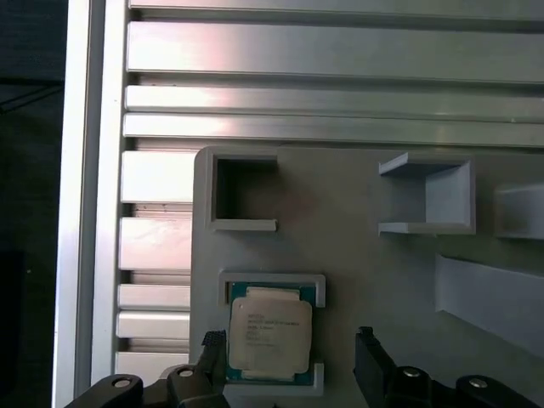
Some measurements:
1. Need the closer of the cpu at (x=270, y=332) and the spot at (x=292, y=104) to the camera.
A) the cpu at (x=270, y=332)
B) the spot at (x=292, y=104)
A) the cpu at (x=270, y=332)
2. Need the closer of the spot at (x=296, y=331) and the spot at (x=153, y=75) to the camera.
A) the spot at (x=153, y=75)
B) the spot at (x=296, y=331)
B) the spot at (x=296, y=331)
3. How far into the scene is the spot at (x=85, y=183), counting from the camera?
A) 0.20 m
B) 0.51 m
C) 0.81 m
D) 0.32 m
A) 0.20 m
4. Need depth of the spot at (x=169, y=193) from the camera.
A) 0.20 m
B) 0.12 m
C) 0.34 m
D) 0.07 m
A) 0.20 m
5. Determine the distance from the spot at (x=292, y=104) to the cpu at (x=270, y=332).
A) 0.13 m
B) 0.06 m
A) 0.13 m
